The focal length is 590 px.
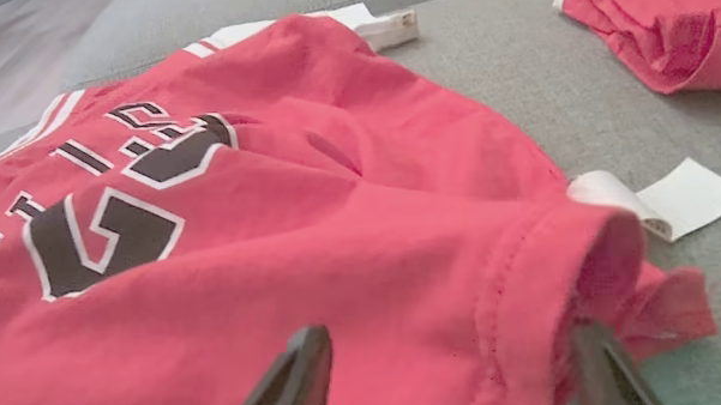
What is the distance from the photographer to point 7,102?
200.6 cm

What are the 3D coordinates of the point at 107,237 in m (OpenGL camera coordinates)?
(-0.081, -0.012, -0.203)

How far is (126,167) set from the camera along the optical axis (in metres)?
0.209

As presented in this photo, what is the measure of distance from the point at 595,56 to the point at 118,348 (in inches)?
9.03

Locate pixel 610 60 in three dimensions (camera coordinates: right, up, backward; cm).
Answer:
(11.2, 6.4, -26.6)

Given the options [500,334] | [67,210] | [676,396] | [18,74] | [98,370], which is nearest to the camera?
[500,334]

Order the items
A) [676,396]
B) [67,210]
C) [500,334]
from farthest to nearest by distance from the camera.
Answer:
[67,210] > [676,396] > [500,334]

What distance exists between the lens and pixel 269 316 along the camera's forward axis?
15.2 cm

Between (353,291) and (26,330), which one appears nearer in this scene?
(353,291)

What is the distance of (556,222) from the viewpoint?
110mm

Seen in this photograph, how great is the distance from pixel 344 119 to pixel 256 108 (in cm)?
5.0

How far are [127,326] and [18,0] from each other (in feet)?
13.278

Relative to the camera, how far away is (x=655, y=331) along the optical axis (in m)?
0.134

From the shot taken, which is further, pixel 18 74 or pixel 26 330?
pixel 18 74

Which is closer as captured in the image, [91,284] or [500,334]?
[500,334]

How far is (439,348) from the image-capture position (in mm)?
123

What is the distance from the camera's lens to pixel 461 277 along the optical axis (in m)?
0.119

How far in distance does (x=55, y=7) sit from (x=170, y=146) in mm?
3371

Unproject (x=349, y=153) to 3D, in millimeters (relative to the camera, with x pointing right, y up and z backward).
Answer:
(-3, 17, -225)

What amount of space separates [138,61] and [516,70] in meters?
0.485

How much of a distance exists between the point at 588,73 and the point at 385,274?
17.4 cm

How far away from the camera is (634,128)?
0.716ft

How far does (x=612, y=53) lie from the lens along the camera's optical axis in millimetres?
271
